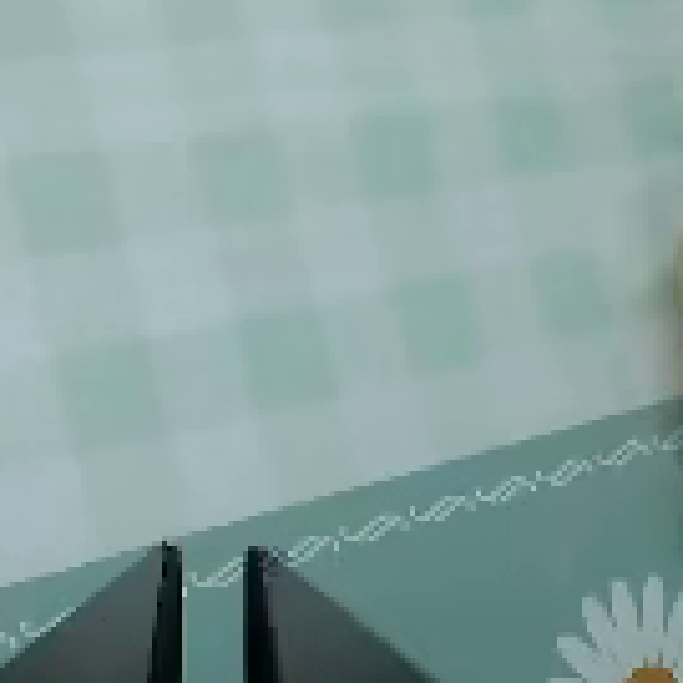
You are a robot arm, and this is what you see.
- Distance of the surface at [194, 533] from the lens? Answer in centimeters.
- About 47 centimeters
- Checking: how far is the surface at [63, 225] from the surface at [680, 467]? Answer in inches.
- About 12 inches
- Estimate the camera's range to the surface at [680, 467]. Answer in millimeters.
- About 596 millimeters
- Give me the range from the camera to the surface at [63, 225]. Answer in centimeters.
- About 47 centimeters
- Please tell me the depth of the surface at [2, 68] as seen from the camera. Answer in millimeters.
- About 467 millimeters
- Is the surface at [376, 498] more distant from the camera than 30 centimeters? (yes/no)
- Yes
